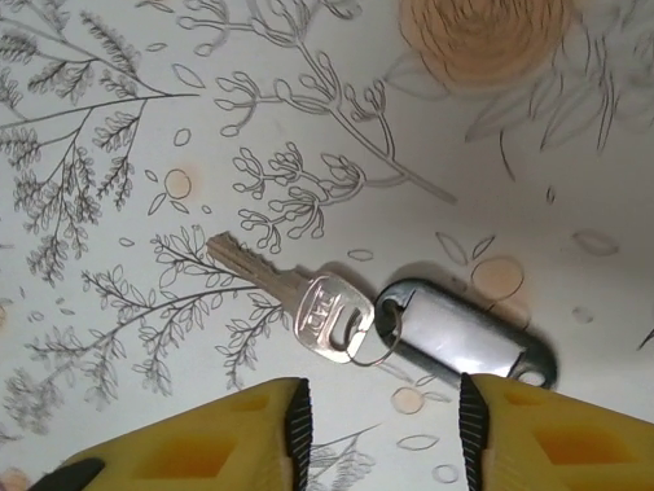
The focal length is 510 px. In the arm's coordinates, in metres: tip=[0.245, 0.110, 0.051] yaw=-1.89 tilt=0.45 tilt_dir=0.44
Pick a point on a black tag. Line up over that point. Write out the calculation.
Black tag: pixel (468, 338)
Where the gripper would land: (429, 328)
Offset right in the image ≈ 0.010 m
Offset up in the image ≈ -0.002 m
Image right, in the arm's axes = (cos(yaw), sin(yaw)) = (cos(-1.89), sin(-1.89)) = (-0.314, -0.949)
Image up, in the arm's axes = (-sin(yaw), cos(yaw)) = (0.949, -0.314)
Move = offset right × image right + offset up × image up = 0.010 × (-0.314, -0.949) + (-0.002) × (0.949, -0.314) = (-0.005, -0.009) m
Goal = tip + move = (0.245, 0.110) + (-0.005, -0.009) = (0.240, 0.101) m
Distance to move = √((-0.005)² + (-0.009)²) = 0.010 m
Lined up to begin with (within 0.02 m)? 0.010 < 0.02, so yes
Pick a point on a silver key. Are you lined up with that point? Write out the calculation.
Silver key: pixel (299, 298)
Where the gripper would land: (429, 328)
Offset right in the image ≈ -0.037 m
Offset up in the image ≈ 0.005 m
Image right, in the arm's axes = (cos(yaw), sin(yaw)) = (cos(-1.89), sin(-1.89)) = (-0.314, -0.949)
Image up, in the arm's axes = (-sin(yaw), cos(yaw)) = (0.949, -0.314)
Move = offset right × image right + offset up × image up = -0.037 × (-0.314, -0.949) + 0.005 × (0.949, -0.314) = (0.016, 0.034) m
Goal = tip + move = (0.245, 0.110) + (0.016, 0.034) = (0.261, 0.144) m
Distance to move = √(0.016² + 0.034²) = 0.038 m
Lined up (within 0.02 m)? 0.038 ≥ 0.02, so no
